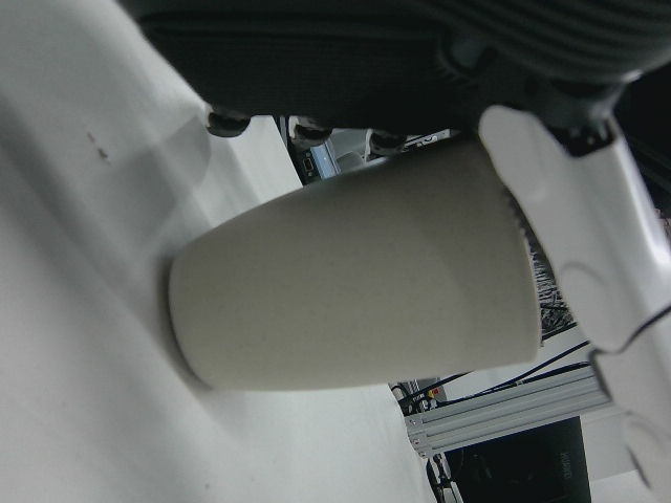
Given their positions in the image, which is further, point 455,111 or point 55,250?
point 55,250

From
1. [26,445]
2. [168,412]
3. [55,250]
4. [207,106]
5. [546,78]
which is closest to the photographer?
[546,78]

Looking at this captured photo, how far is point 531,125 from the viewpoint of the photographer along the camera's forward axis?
7.2 cm

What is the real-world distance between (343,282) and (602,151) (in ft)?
0.213

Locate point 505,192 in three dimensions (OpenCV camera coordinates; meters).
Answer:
(0.038, -0.013, 0.109)

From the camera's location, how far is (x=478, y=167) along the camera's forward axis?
0.111m

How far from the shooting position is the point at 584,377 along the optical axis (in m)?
0.654

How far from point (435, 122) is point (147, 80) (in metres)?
0.149

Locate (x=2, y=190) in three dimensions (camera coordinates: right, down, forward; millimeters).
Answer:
(-73, -13, 106)

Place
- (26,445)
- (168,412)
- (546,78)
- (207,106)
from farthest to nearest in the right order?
1. (207,106)
2. (168,412)
3. (26,445)
4. (546,78)

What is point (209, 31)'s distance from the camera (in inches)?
2.91

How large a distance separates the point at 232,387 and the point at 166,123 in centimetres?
11.7

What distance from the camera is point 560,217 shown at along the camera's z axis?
0.075 m

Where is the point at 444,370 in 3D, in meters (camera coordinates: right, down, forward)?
(0.028, 0.032, 0.126)

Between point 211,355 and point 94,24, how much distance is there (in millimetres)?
125

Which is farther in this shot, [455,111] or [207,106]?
[207,106]

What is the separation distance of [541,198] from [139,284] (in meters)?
0.117

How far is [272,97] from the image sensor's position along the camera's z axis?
0.290 feet

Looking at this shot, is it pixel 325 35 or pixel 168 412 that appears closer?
pixel 325 35

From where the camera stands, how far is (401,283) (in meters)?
0.114

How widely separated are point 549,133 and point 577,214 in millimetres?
13

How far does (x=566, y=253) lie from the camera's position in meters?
0.077

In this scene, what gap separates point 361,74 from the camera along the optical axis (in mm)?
82
